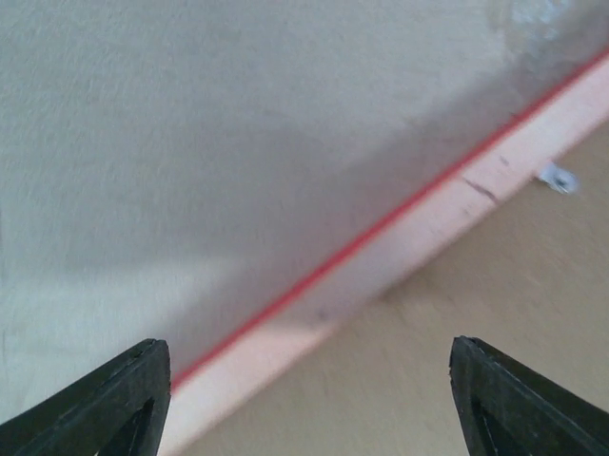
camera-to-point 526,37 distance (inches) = 5.2
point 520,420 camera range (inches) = 2.6
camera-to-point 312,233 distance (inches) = 5.2
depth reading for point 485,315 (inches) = 5.3
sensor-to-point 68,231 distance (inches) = 5.1
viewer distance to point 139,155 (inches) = 5.1
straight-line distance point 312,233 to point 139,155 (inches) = 2.6
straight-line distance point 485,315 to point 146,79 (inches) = 5.8
